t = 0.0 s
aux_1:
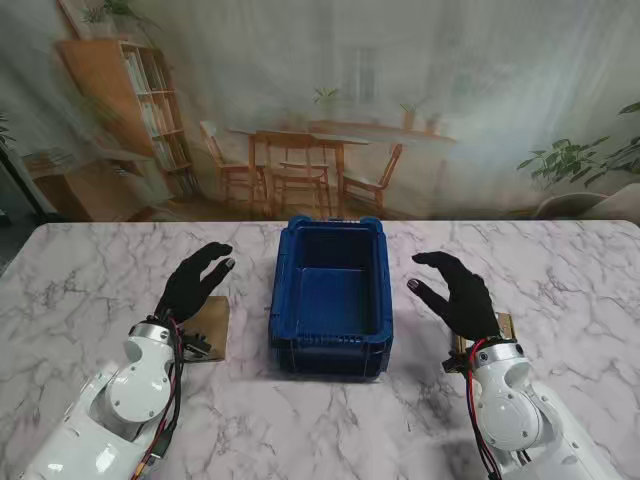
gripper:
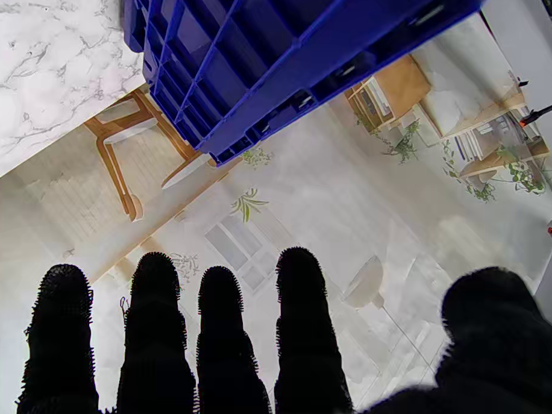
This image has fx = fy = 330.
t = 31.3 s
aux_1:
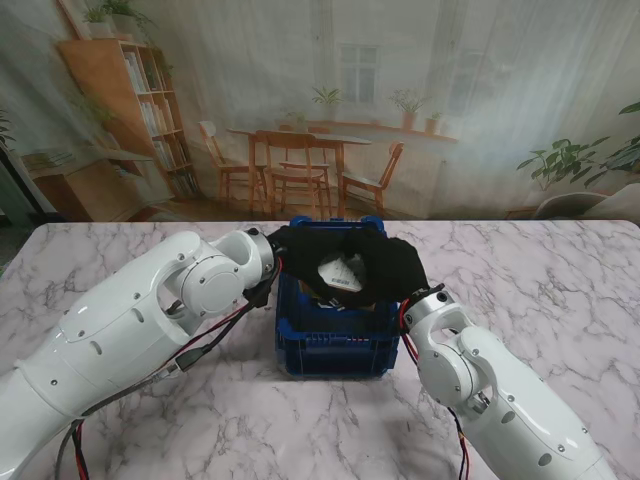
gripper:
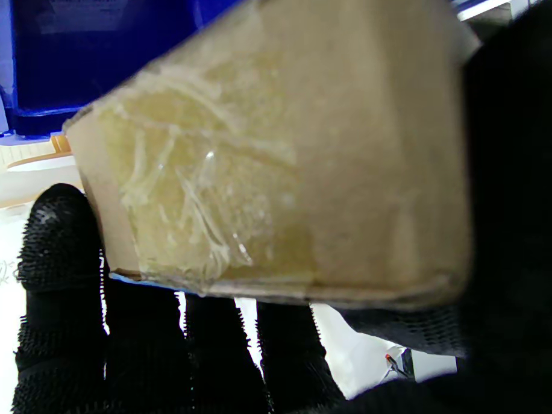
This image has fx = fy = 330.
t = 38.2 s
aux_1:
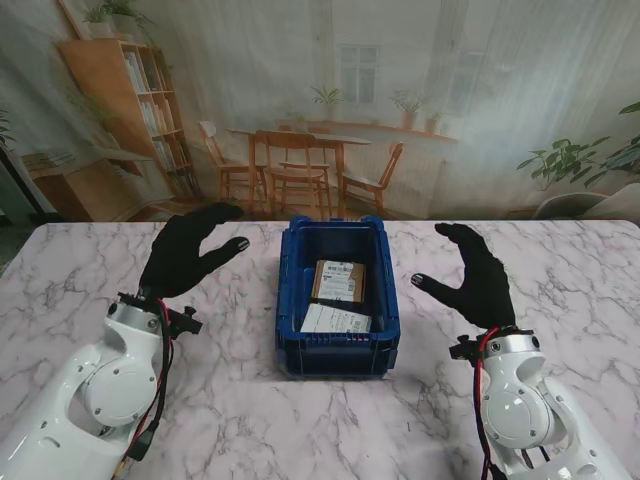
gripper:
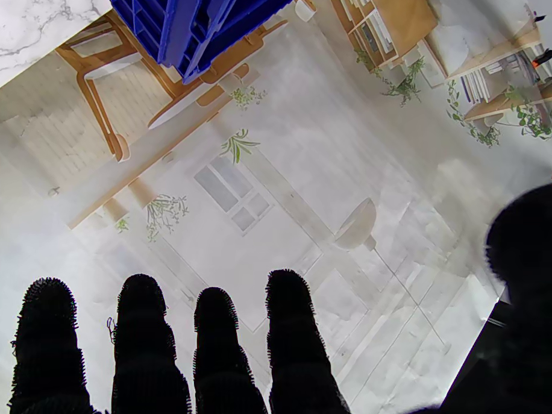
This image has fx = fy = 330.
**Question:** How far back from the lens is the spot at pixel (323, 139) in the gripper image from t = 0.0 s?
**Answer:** about 84.4 cm

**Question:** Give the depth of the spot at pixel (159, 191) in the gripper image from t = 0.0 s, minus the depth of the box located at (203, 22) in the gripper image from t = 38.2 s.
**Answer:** 42.4 cm

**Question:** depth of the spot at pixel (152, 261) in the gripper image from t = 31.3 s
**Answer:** about 7.2 cm

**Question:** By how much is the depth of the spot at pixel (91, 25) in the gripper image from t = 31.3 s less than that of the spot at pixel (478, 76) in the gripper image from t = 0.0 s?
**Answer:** 97.4 cm

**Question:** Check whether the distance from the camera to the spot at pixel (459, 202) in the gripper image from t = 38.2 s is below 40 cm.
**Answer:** nope

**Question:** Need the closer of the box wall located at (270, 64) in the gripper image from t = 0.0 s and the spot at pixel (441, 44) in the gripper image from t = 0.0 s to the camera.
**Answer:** the box wall located at (270, 64) in the gripper image from t = 0.0 s

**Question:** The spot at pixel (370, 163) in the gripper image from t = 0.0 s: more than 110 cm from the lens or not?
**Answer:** nope

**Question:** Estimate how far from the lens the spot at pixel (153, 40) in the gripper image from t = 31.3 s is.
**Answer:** about 26.1 cm

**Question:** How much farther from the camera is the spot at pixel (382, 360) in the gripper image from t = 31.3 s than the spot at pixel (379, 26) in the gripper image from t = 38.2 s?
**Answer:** 29.7 cm

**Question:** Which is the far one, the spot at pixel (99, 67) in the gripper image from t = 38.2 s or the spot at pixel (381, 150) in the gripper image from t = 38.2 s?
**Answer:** the spot at pixel (381, 150) in the gripper image from t = 38.2 s

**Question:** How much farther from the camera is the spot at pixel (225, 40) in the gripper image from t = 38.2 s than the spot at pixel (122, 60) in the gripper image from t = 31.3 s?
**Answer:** 5.5 cm

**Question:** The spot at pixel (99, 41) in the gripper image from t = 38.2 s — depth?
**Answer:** about 53.9 cm

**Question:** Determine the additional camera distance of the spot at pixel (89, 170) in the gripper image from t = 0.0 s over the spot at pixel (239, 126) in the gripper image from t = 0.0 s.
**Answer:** about 31.5 cm

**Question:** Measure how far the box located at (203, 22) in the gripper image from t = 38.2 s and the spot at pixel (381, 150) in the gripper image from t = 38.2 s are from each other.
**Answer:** about 72.1 cm

